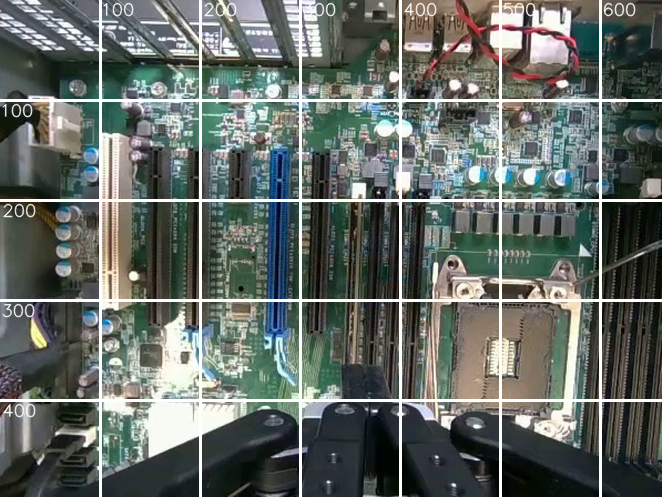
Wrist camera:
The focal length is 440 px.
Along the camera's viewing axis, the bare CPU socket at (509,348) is 22.1 centimeters out.
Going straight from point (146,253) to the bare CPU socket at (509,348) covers 18.8 centimeters.
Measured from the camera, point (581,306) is 22.0 centimeters away.
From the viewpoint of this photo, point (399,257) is 21.8 centimeters away.
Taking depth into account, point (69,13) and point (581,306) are 26.5 centimeters apart.
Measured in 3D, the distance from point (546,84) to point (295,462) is 20.7 centimeters.
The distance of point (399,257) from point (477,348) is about 6.1 centimeters.
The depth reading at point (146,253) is 21.4 centimeters.
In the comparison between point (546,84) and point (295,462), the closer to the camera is point (295,462).
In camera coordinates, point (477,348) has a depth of 22.1 centimeters.
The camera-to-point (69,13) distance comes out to 17.0 centimeters.
